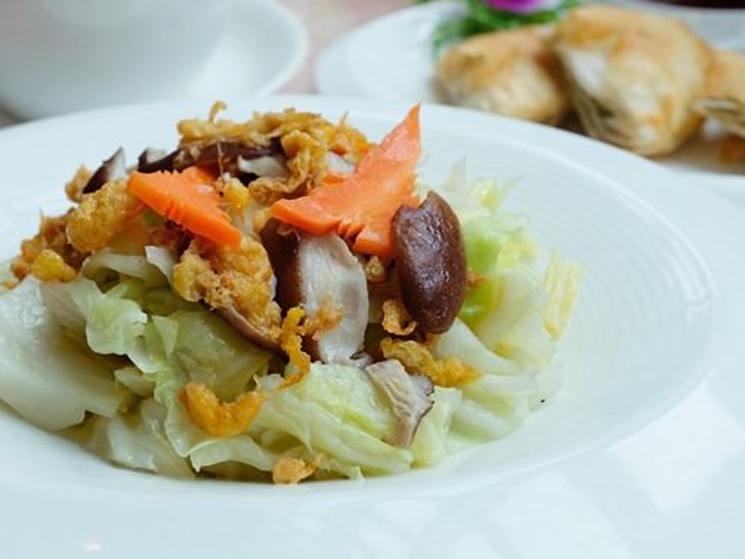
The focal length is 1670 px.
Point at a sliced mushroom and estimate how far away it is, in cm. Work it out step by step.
Pixel: (430, 262)
Endpoints: (426, 195), (438, 331)
Size in the image = sqrt((438 - 426)**2 + (331 - 195)**2) = 137 px
Real size ~ 3.4 cm
Distance from the camera = focal length * real size / size in the image = 1670 * 3.4 / 137 = 41.4 cm
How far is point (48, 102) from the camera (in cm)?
60.5
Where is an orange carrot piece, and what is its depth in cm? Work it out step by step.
Pixel: (362, 194)
Endpoints: (309, 232), (420, 148)
Size in the image = sqrt((420 - 309)**2 + (232 - 148)**2) = 139 px
Real size ~ 3.6 cm
Distance from the camera = focal length * real size / size in the image = 1670 * 3.6 / 139 = 43.3 cm
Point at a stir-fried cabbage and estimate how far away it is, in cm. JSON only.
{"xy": [317, 417], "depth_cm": 40.4}
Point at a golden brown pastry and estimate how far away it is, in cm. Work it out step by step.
Pixel: (633, 76)
Endpoints: (566, 15), (694, 132)
Size in the image = sqrt((694 - 566)**2 + (132 - 15)**2) = 173 px
Real size ~ 6.4 cm
Distance from the camera = focal length * real size / size in the image = 1670 * 6.4 / 173 = 61.8 cm
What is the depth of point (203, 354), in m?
0.419
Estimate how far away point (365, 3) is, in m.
0.791
